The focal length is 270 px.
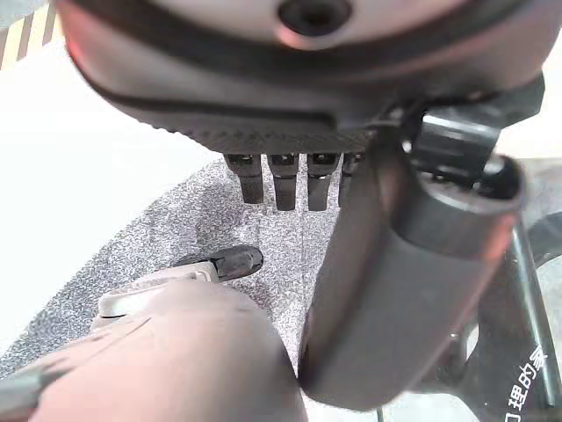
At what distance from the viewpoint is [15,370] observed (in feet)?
1.557

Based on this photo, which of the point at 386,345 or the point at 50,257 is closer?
the point at 386,345

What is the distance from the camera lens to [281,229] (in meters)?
0.596

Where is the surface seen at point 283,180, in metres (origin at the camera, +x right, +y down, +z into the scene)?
(-0.006, -0.027, 0.169)

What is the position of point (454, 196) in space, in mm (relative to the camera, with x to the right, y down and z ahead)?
(29, -5, 49)

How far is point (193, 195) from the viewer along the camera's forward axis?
558 mm

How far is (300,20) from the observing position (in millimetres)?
43

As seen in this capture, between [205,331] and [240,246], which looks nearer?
[205,331]

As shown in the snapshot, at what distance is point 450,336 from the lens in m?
0.066

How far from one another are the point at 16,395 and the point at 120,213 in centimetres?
48.1

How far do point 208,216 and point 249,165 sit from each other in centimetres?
45.4

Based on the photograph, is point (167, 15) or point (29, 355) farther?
point (29, 355)

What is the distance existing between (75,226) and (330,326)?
61.1 centimetres

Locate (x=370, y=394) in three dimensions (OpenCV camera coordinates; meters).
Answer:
(0.024, 0.053, 0.083)

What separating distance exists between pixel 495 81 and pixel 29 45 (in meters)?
0.780

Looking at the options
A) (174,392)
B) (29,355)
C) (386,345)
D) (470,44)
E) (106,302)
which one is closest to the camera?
(470,44)

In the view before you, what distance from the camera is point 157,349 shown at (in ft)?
0.455

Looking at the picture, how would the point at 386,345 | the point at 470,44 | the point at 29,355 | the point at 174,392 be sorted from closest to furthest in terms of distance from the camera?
the point at 470,44
the point at 386,345
the point at 174,392
the point at 29,355

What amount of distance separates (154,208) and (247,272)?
22.6 centimetres

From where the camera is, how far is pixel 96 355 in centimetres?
13.6

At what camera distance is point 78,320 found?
1.646ft

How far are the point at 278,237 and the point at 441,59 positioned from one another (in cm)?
55.6

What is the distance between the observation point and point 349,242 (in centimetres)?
6.4
